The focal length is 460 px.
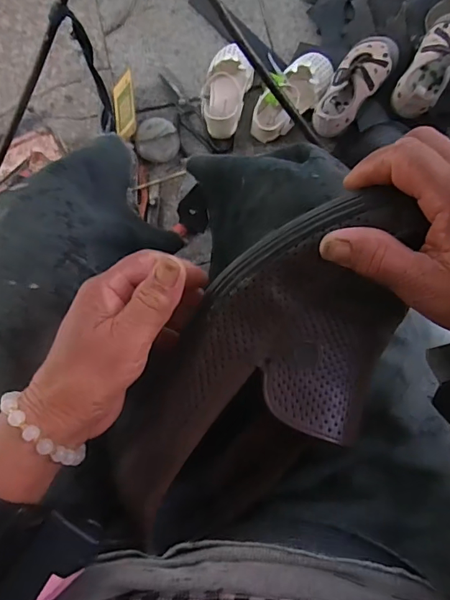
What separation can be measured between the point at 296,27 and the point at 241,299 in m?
0.770

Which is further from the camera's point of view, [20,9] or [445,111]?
[20,9]

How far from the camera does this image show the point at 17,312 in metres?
0.321

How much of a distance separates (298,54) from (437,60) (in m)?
0.229

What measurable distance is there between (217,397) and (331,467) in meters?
0.102

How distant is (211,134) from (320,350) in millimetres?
597

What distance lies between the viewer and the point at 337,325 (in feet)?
0.899

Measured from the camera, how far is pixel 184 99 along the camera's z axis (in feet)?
2.697

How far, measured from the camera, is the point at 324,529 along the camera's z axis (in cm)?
28.7

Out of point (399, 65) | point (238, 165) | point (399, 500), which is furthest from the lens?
point (399, 65)

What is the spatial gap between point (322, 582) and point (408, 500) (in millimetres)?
87

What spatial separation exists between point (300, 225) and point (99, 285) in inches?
4.69

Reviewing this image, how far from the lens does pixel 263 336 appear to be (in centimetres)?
26.9

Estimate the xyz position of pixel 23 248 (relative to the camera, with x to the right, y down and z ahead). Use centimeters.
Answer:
(-14.3, -3.6, 33.2)

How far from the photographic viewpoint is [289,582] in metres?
0.261

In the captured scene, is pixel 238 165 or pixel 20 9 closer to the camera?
pixel 238 165

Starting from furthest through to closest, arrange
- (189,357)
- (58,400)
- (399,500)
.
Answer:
(399,500), (189,357), (58,400)

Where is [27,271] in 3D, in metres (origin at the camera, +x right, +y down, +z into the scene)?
(-0.138, -0.020, 0.328)

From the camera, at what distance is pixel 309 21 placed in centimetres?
83.9

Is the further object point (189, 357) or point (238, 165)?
point (238, 165)

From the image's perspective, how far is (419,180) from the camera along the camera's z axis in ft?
0.724

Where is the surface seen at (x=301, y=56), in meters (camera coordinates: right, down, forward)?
(0.131, -0.413, 0.788)

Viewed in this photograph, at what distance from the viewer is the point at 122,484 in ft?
0.990
